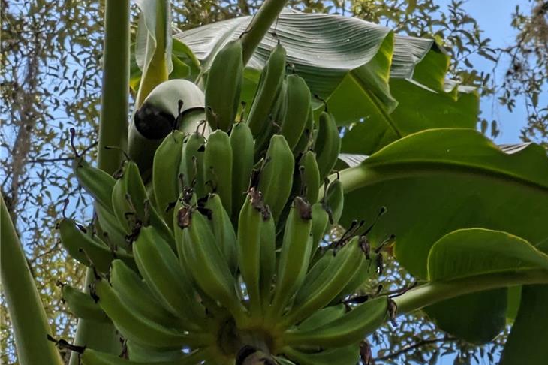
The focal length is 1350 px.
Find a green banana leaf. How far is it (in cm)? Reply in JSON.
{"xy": [353, 72], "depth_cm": 203.4}
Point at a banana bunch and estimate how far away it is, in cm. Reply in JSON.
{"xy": [225, 247], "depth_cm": 142.1}
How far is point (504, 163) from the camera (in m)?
1.917
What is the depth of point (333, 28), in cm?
201.9
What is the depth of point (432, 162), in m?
1.895
